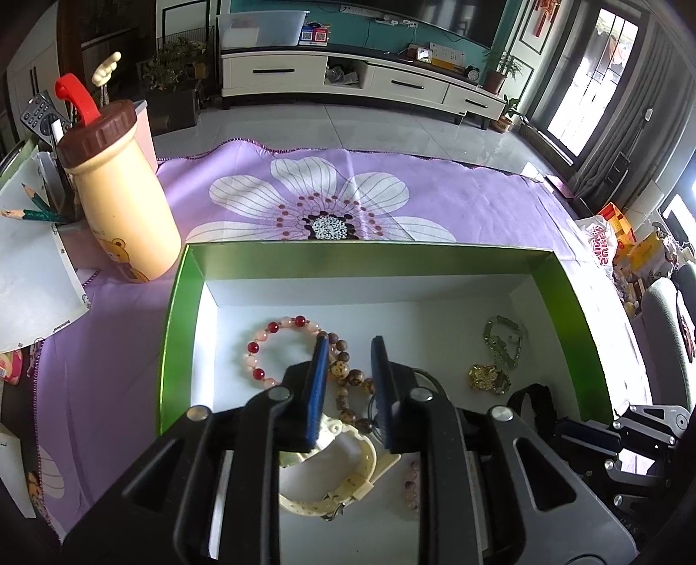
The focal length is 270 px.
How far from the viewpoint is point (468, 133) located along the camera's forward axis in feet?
5.44

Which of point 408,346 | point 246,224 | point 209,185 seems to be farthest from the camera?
point 209,185

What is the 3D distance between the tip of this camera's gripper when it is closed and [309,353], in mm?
53

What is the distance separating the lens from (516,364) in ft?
0.63

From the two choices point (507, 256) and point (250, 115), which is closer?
point (507, 256)

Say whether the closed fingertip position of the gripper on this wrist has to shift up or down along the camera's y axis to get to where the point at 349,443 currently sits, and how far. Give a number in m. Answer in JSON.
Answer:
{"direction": "down", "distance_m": 0.071}

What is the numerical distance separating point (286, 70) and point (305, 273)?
5.056ft

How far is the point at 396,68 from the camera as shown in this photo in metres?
1.25

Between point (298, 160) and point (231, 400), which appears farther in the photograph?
point (298, 160)

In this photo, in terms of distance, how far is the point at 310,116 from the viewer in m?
1.31

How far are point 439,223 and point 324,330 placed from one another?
179 millimetres

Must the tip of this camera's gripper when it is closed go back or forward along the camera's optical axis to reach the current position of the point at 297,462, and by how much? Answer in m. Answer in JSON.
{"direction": "back", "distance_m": 0.026}

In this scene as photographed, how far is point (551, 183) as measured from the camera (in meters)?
1.55

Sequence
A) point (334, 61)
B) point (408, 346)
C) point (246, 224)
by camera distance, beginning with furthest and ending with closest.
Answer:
1. point (334, 61)
2. point (246, 224)
3. point (408, 346)

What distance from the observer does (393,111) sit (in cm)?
154.9

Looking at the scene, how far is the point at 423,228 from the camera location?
0.27 metres

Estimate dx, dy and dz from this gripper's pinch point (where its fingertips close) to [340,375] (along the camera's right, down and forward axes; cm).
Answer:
(-0.4, 2.9, 3.2)

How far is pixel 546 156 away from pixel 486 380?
2.74 meters

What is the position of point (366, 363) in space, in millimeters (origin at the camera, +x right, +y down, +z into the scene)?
(13, 61, 177)

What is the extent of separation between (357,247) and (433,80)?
181.6cm

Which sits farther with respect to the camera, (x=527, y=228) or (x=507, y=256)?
(x=527, y=228)

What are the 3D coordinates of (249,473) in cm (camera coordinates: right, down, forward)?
(-2.2, 4.5, 4.5)

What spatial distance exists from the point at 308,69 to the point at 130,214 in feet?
5.01

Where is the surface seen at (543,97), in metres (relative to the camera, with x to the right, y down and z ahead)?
(1.943, -1.766, 1.653)

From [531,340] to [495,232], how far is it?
0.15 metres

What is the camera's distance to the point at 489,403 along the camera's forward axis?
0.17 metres

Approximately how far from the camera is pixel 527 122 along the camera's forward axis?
189.5cm
